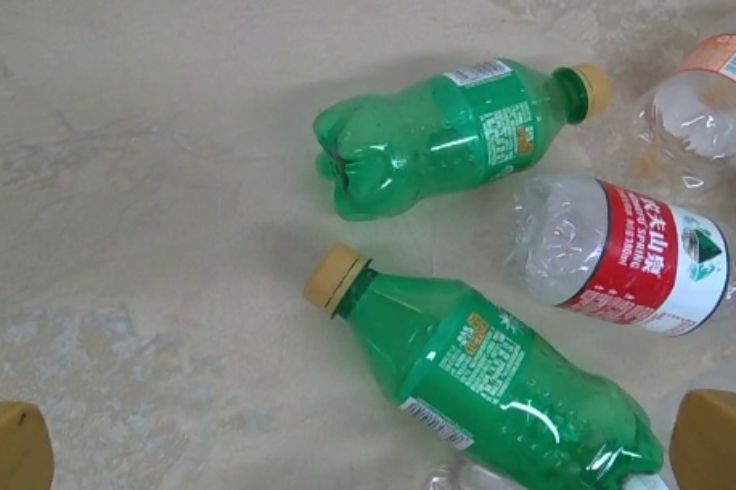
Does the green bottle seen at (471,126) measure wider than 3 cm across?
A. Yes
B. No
A. Yes
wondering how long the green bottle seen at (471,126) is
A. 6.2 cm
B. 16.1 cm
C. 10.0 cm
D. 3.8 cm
B. 16.1 cm
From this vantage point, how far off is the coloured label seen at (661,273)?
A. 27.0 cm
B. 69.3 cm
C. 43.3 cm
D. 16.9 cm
A. 27.0 cm
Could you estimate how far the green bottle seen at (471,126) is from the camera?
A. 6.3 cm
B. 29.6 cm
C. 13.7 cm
B. 29.6 cm
